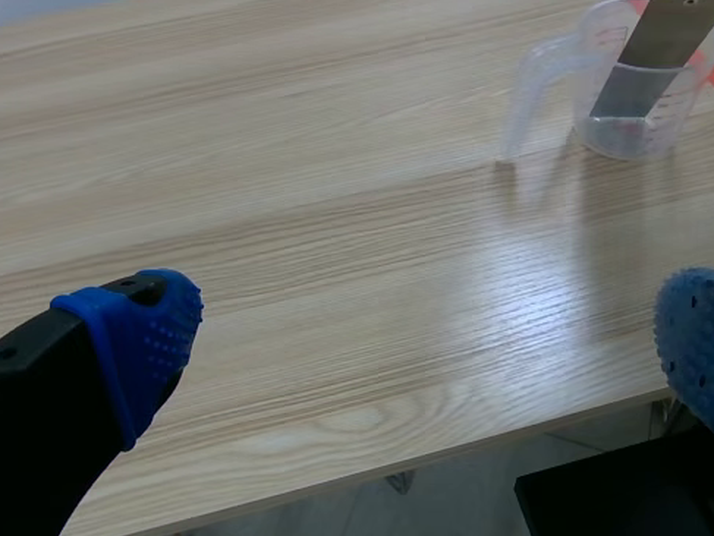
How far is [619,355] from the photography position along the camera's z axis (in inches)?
12.71

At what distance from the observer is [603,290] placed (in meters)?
0.35

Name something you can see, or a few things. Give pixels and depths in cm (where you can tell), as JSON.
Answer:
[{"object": "thin metal sheet", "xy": [648, 57], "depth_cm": 34.8}, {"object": "clear plastic measuring cup", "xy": [554, 69]}]

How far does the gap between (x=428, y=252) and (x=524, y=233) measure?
0.07 metres

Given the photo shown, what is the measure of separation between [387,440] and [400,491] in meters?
0.78

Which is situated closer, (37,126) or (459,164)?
(459,164)

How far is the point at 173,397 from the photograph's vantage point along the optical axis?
33.9 centimetres

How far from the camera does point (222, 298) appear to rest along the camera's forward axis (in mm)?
381

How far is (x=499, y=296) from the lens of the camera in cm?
35.7

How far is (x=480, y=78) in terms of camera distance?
49.5cm

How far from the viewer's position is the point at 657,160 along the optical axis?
41.1cm

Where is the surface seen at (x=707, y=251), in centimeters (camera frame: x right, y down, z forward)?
(22.6, -1.1, 35.9)

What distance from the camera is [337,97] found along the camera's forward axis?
0.50m

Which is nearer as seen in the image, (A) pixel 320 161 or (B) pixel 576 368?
(B) pixel 576 368

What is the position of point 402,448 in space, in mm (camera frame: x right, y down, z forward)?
(24, 97, 306)

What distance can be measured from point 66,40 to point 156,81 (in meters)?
0.15

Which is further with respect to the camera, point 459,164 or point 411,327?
point 459,164

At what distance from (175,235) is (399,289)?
170mm
